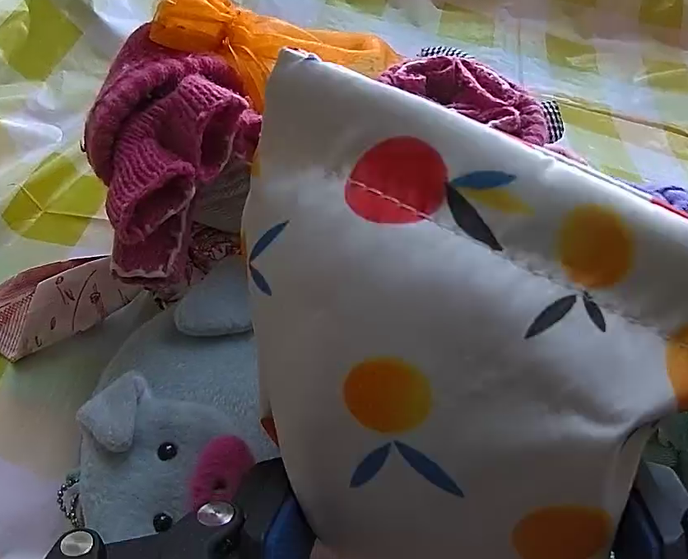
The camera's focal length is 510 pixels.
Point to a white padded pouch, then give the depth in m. 471,342, 0.07 metres
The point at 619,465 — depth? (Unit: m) 0.06
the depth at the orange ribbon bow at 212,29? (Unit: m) 0.17
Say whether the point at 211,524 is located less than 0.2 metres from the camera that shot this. yep
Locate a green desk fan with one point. green desk fan not found
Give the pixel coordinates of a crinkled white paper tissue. not in frame
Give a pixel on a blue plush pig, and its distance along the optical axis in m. 165,440, 0.14 metres
